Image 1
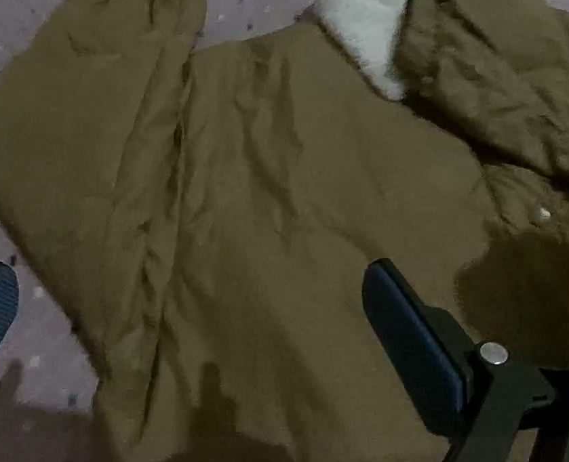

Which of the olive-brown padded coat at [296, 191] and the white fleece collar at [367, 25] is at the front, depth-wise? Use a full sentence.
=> Of the olive-brown padded coat at [296, 191] and the white fleece collar at [367, 25], the lower depth value goes to the olive-brown padded coat.
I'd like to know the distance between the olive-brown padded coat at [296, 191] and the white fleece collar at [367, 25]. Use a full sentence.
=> In the real scene, the olive-brown padded coat at [296, 191] and the white fleece collar at [367, 25] are separated by 16.6 cm, point to point.
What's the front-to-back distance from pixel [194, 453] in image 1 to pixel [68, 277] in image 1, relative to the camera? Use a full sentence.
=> The extra depth of pixel [68, 277] in image 1 over pixel [194, 453] in image 1 is 3.0 cm.
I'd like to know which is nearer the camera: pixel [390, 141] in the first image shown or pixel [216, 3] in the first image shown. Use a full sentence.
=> Of pixel [390, 141] in the first image shown and pixel [216, 3] in the first image shown, nearest the camera position is pixel [390, 141] in the first image shown.
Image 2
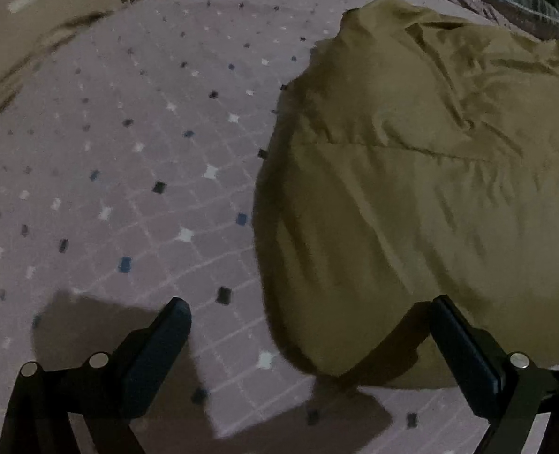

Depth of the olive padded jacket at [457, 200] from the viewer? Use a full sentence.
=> From the look of it, the olive padded jacket at [457, 200] is 12.0 cm from the camera.
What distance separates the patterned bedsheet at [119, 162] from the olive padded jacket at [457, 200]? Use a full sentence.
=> The distance of the patterned bedsheet at [119, 162] from the olive padded jacket at [457, 200] is about 22.6 cm.
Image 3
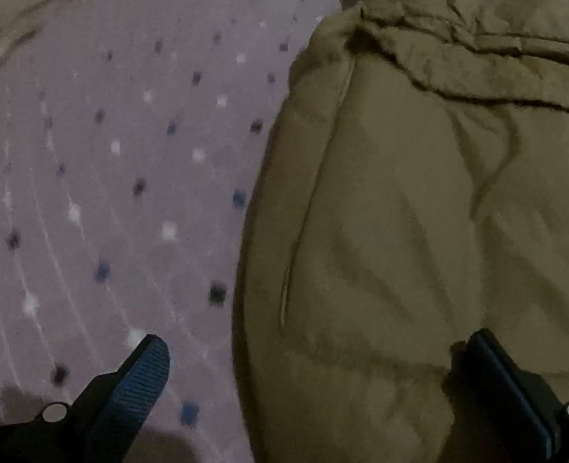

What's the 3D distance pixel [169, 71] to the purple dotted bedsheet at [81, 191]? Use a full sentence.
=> As the crow flies, pixel [169, 71] to the purple dotted bedsheet at [81, 191] is 13.9 cm.
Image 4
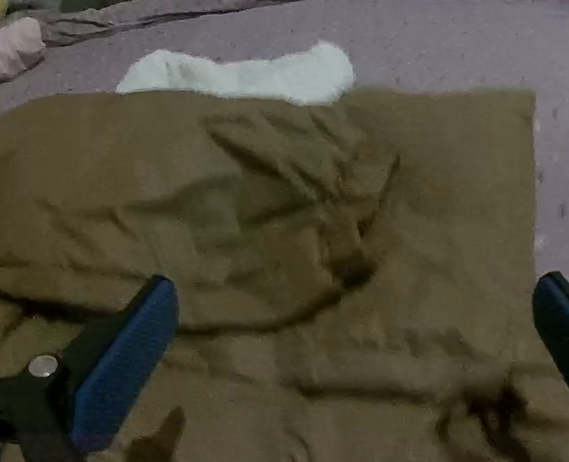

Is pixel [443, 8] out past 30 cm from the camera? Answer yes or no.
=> yes
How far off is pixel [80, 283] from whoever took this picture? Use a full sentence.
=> In this image, the depth of pixel [80, 283] is roughly 20.5 cm.
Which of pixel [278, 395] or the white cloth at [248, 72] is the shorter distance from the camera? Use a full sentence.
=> Depth-wise, of pixel [278, 395] and the white cloth at [248, 72], the nearer is pixel [278, 395].
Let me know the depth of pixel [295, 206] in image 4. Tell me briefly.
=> The camera depth at pixel [295, 206] in image 4 is 21.8 cm.
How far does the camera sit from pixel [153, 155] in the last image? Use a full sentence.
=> In camera coordinates, pixel [153, 155] in the last image has a depth of 23.6 cm.
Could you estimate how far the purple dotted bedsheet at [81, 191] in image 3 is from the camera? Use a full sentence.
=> From the lens, the purple dotted bedsheet at [81, 191] in image 3 is about 20.9 cm away.
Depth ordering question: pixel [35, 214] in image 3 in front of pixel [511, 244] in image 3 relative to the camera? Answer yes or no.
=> no
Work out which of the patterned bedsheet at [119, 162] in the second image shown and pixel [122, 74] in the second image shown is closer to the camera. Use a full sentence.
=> Checking the patterned bedsheet at [119, 162] in the second image shown against pixel [122, 74] in the second image shown, the one with less depth is the patterned bedsheet at [119, 162] in the second image shown.
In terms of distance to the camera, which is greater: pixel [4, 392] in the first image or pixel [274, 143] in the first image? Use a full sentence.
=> Between pixel [274, 143] in the first image and pixel [4, 392] in the first image, the one that lies farther from the camera is pixel [274, 143] in the first image.
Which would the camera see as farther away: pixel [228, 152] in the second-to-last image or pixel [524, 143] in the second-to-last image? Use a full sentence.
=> Of the two, pixel [228, 152] in the second-to-last image and pixel [524, 143] in the second-to-last image, the farther is pixel [228, 152] in the second-to-last image.
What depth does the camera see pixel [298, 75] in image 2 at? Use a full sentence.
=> From where the picture was taken, pixel [298, 75] in image 2 is about 26.5 cm away.
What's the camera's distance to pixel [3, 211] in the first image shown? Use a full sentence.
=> The camera is separated from pixel [3, 211] in the first image shown by 25.3 cm.
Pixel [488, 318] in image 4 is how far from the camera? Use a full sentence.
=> The camera is separated from pixel [488, 318] in image 4 by 17.2 cm.
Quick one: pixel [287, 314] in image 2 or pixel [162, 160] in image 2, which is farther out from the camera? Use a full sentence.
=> Checking pixel [162, 160] in image 2 against pixel [287, 314] in image 2, the farther from the camera turns out to be pixel [162, 160] in image 2.
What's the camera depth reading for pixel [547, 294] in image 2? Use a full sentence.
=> Pixel [547, 294] in image 2 appears at a camera distance of 9.5 cm.
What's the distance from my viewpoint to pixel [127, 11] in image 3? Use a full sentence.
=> The distance between the lens and pixel [127, 11] in image 3 is 40.0 cm.
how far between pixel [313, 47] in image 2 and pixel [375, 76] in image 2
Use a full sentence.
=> Between pixel [313, 47] in image 2 and pixel [375, 76] in image 2, the distance is 19.7 cm.
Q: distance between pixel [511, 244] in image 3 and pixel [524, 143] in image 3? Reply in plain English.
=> Straight-line distance, pixel [511, 244] in image 3 to pixel [524, 143] in image 3: 6.1 cm.
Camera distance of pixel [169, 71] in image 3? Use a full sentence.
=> Looking through the camera, pixel [169, 71] in image 3 is about 28.4 cm away.
